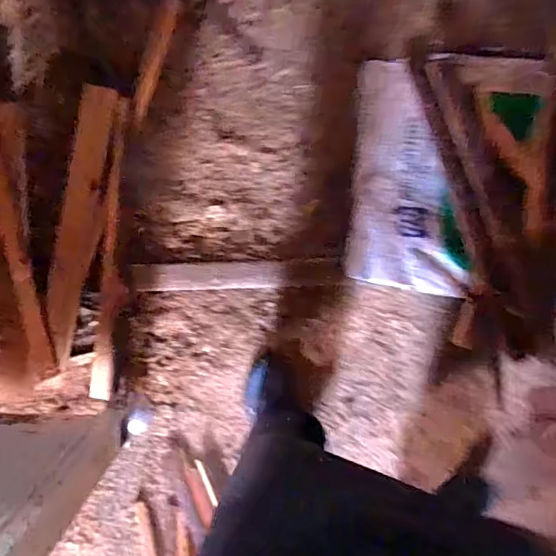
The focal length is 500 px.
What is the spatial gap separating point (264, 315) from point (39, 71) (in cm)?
57.3

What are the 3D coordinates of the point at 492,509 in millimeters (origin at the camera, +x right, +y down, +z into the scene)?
(340, 370, 828)

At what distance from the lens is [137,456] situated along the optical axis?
2.952 ft

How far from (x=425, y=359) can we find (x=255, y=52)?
23.50 inches

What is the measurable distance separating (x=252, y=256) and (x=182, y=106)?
282mm

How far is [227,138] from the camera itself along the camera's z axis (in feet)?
2.759

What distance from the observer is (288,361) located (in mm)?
894

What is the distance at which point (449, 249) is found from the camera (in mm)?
828

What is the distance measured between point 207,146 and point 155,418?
0.490 meters

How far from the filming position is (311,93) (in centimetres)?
85.5

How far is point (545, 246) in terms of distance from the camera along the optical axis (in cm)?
77.6

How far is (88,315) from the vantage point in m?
0.876

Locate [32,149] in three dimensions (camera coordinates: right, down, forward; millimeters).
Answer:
(-427, -223, 833)

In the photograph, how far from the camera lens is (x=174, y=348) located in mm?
876

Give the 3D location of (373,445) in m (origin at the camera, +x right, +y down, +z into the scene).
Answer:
(0.166, 0.295, 0.896)

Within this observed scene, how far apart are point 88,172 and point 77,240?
0.117 meters

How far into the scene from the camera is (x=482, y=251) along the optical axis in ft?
2.660

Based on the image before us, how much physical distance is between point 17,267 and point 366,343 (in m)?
0.603
